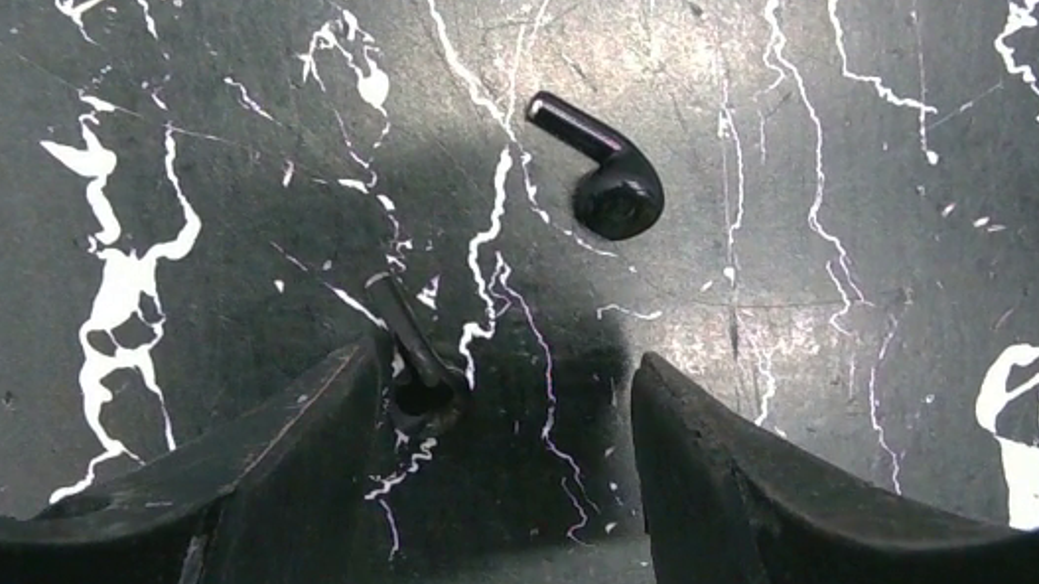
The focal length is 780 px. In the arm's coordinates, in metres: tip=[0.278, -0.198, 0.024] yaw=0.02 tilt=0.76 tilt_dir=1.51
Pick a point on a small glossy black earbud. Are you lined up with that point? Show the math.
Small glossy black earbud: at (618, 198)
Where the gripper would land if lowered vertically: (498, 352)
Offset right in the image ≈ 0.022 m
Offset up in the image ≈ 0.032 m
Image right, in the arm's axes = (cos(yaw), sin(yaw)) = (cos(0.02), sin(0.02)) = (1.000, 0.020)
Image up, in the arm's axes = (-sin(yaw), cos(yaw)) = (-0.020, 1.000)
Move = offset right × image right + offset up × image up = 0.022 × (1.000, 0.020) + 0.032 × (-0.020, 1.000) = (0.021, 0.032) m
New position = tip + move = (0.278, -0.198) + (0.021, 0.032) = (0.299, -0.166) m
Distance to move = √(0.021² + 0.032²) = 0.038 m
Lined up (within 0.02 m)? 0.038 ≥ 0.02, so no
